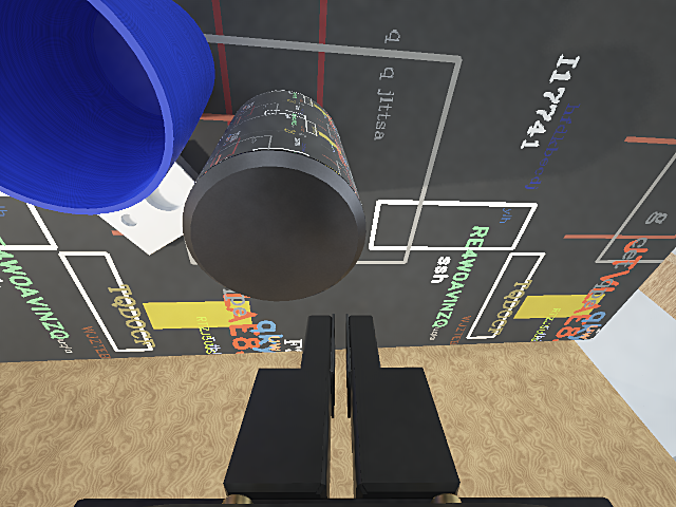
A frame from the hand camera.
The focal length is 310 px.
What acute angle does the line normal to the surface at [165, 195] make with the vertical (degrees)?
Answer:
0
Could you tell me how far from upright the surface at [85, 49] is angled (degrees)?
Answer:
6
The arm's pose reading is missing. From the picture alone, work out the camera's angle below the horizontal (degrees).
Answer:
52
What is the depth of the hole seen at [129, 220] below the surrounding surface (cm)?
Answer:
0.3
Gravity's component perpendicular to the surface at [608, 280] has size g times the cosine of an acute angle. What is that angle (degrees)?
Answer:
0
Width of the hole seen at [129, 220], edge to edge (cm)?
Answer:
1.0
